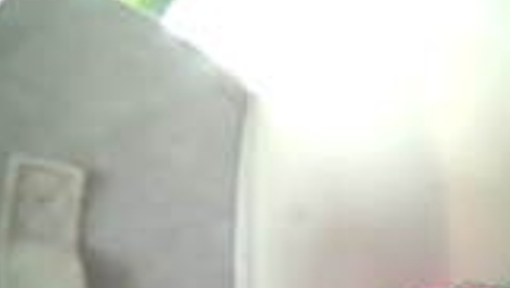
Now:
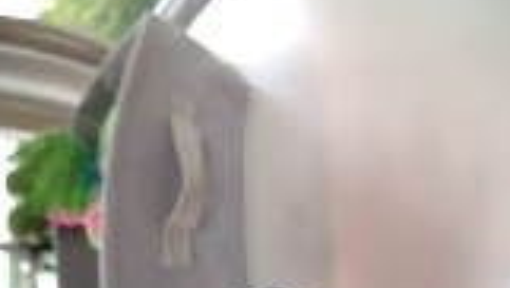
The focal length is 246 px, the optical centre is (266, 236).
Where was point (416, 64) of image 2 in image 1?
out of view
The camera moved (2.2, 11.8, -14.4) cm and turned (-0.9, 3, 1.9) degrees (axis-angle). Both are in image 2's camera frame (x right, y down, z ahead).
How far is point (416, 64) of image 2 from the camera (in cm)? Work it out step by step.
Same point in image 1: out of view, so can't triangulate
Depth by eye ≈ 18.0 cm
